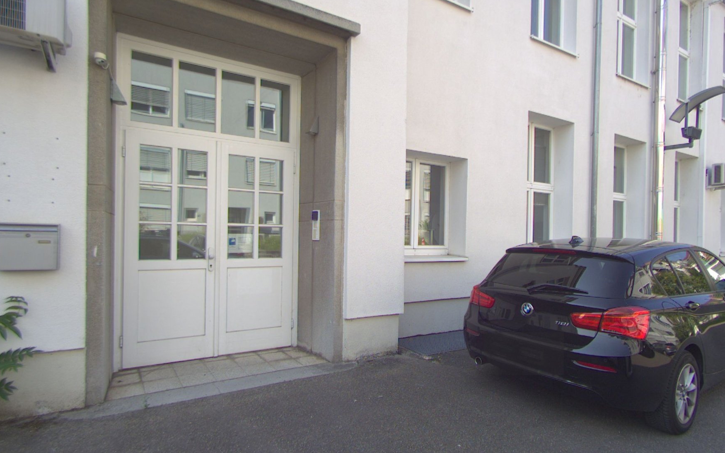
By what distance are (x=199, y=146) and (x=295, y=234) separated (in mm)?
1466

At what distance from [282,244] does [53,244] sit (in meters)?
2.35

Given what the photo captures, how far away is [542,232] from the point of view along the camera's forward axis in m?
8.23

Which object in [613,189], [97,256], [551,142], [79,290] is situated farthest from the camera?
[613,189]

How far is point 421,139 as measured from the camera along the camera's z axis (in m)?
5.74

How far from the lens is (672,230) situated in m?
11.1

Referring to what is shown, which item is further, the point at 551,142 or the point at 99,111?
the point at 551,142

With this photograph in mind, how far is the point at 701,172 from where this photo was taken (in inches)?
436

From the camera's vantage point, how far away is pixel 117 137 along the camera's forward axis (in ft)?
13.0

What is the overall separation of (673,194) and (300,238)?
11.0 metres

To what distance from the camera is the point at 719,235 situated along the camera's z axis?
494 inches

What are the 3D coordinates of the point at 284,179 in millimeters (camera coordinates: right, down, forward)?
(-955, -541, 4956)

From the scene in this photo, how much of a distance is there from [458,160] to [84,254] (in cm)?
503

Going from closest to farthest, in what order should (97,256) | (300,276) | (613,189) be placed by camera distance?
(97,256)
(300,276)
(613,189)

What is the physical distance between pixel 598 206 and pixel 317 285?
6.49 metres

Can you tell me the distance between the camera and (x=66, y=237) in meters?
3.03

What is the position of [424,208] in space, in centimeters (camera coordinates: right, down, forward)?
(107, -31, 718)

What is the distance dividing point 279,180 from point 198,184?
948 millimetres

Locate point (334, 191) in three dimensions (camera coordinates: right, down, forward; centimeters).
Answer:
(-31, -36, 446)

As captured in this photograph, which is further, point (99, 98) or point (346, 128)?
point (346, 128)

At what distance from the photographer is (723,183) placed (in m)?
11.1

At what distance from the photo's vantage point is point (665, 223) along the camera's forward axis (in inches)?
391
